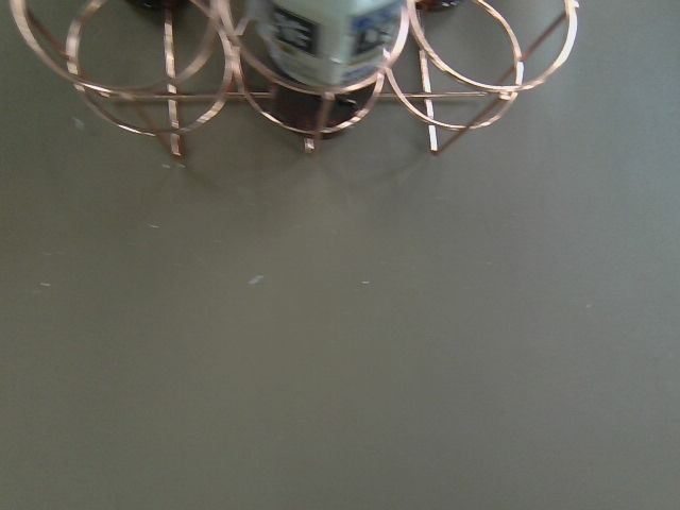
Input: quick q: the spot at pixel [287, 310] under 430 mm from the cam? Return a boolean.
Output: True
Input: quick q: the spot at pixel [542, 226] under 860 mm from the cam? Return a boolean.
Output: True
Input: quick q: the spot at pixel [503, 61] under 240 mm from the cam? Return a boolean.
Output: False
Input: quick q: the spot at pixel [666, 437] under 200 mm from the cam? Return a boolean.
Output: False
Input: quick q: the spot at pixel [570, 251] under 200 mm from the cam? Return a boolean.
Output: False
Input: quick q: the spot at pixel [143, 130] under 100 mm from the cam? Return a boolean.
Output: False
